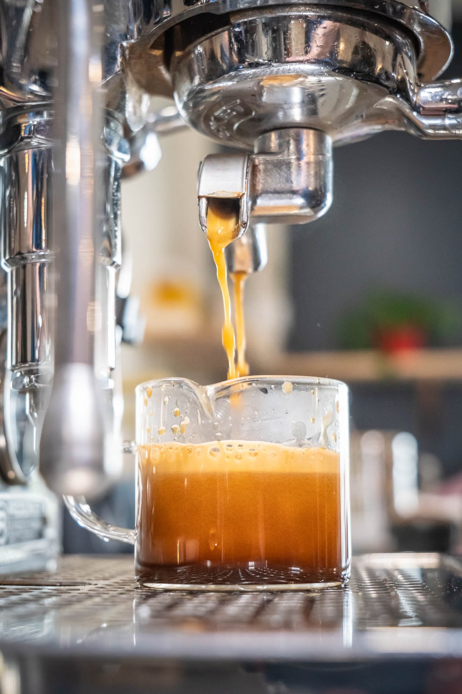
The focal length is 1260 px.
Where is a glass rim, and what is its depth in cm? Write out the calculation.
Pixel: (249, 379)
Opposite edges: (135, 387), (343, 381)
Apparent span = sqrt((343 - 135)^2 + (387 - 381)^2) = 208 px
Actual span ≈ 5.9 cm
Depth = focal length * actual span / apparent span = 1260 * 5.9 / 208 = 35.7 cm
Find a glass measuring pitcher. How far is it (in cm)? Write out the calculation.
Pixel: (238, 484)
Opposite edges: (79, 522), (348, 455)
Apparent span = sqrt((348 - 79)^2 + (522 - 455)^2) = 277 px
Actual span ≈ 7.7 cm
Depth = focal length * actual span / apparent span = 1260 * 7.7 / 277 = 35.0 cm
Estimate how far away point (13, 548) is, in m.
0.396
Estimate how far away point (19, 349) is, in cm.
35.9
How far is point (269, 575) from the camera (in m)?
0.345
